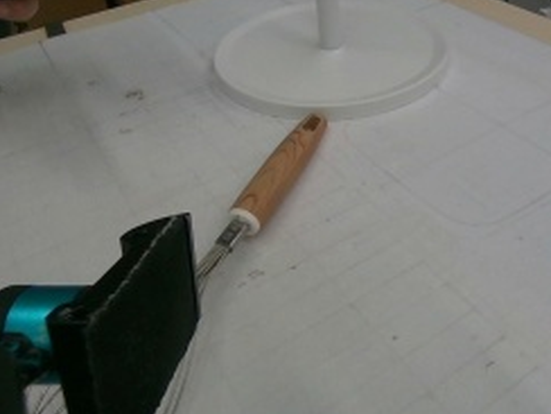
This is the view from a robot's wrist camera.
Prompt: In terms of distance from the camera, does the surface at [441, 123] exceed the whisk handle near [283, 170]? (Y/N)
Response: Y

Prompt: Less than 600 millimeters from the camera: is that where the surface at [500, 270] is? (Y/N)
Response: Y

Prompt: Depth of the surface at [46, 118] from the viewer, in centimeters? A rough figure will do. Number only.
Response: 42

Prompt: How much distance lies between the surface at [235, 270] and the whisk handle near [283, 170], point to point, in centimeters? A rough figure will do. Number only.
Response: 7

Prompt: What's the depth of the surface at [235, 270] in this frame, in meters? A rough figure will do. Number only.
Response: 0.27

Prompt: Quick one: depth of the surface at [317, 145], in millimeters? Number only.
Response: 342

